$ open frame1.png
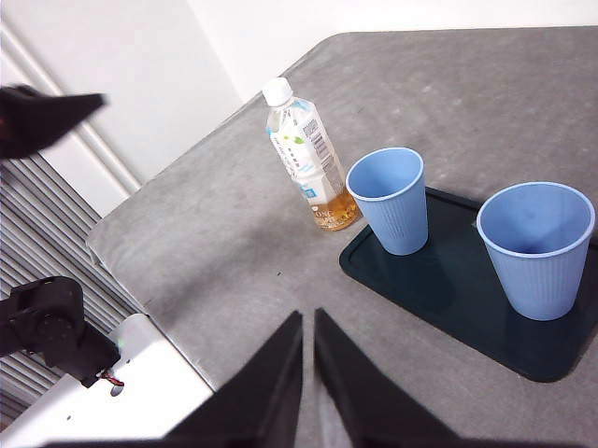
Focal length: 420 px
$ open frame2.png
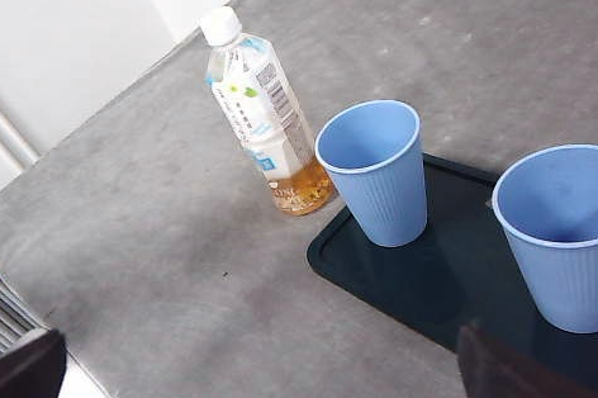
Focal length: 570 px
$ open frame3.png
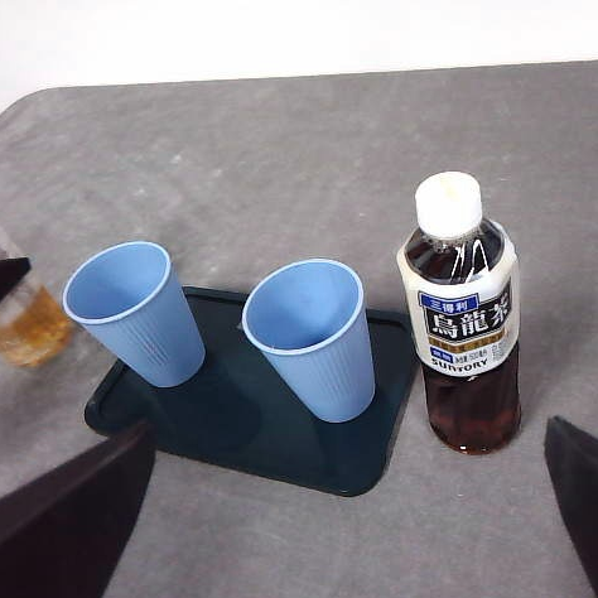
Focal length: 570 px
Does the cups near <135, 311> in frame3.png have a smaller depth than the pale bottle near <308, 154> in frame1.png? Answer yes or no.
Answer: yes
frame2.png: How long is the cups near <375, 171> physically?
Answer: 4.8 in
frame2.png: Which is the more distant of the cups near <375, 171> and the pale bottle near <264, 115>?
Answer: the pale bottle
